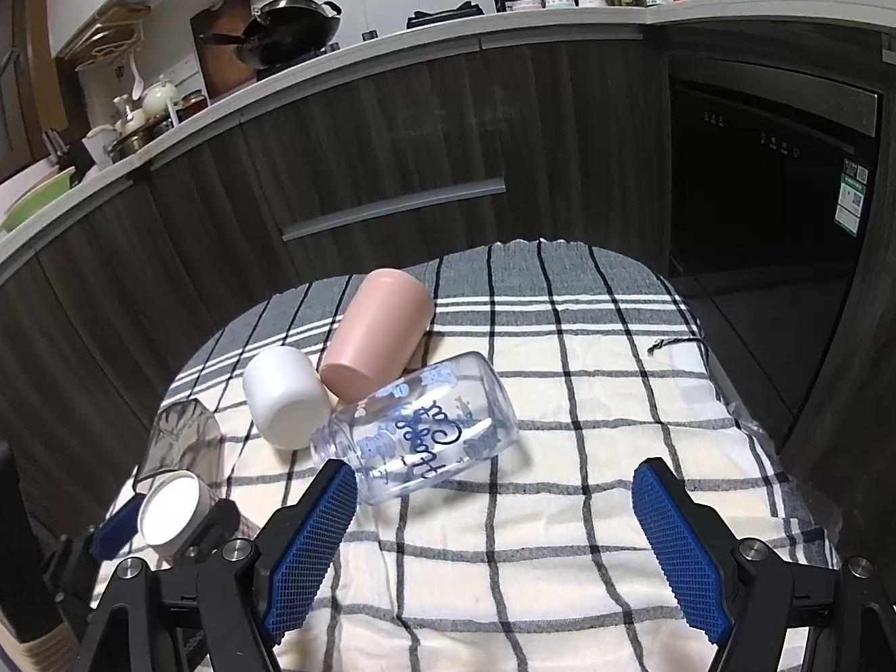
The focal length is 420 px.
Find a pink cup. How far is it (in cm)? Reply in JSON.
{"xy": [376, 338], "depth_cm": 32.1}
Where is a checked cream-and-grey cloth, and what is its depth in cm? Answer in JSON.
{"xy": [496, 616], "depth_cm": 19.2}
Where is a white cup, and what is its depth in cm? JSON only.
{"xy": [289, 402], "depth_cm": 27.9}
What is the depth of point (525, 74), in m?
0.759
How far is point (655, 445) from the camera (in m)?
0.262
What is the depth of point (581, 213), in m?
0.977
